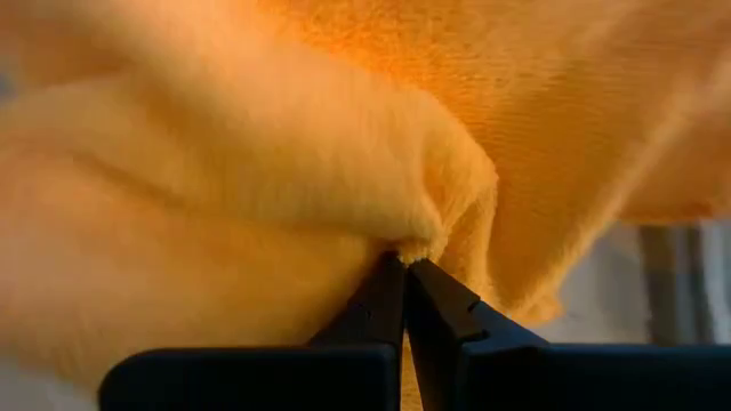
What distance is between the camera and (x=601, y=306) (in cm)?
19.4

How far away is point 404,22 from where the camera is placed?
11.6cm

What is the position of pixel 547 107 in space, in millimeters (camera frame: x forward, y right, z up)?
(130, 62, 35)

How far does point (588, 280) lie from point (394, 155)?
0.467 feet

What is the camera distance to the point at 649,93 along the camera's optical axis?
0.419ft

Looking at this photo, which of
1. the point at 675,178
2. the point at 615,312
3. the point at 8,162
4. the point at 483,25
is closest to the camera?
the point at 8,162

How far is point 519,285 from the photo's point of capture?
0.441 ft

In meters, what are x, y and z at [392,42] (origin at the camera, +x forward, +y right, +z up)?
(0.117, 0.006, 0.052)

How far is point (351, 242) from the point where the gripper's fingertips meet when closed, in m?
0.018

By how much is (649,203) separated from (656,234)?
0.161ft

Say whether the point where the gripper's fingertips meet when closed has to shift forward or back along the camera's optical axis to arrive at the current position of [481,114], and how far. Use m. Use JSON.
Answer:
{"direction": "forward", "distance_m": 0.020}

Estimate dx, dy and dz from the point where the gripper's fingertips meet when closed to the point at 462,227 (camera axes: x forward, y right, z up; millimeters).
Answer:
(14, 19, 12)

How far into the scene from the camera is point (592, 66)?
0.128m

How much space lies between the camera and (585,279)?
0.189m

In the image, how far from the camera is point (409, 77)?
12.1 cm

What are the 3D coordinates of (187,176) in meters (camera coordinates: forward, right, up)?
(0.103, -0.052, 0.009)

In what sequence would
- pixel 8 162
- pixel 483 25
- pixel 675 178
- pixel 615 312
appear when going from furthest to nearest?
pixel 615 312 → pixel 675 178 → pixel 483 25 → pixel 8 162

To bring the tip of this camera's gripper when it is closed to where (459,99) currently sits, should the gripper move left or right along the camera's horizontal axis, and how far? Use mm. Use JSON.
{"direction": "right", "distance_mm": 19}

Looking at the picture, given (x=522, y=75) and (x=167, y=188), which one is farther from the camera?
(x=522, y=75)

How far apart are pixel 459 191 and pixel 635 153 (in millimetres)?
67

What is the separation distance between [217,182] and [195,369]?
77mm

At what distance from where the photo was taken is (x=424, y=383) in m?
0.083

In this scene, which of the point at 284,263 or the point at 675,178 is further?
the point at 675,178

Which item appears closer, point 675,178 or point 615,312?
point 675,178

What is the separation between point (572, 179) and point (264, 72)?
0.359 feet

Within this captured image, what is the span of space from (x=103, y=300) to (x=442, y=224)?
0.319 ft

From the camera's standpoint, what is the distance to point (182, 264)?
10.5cm
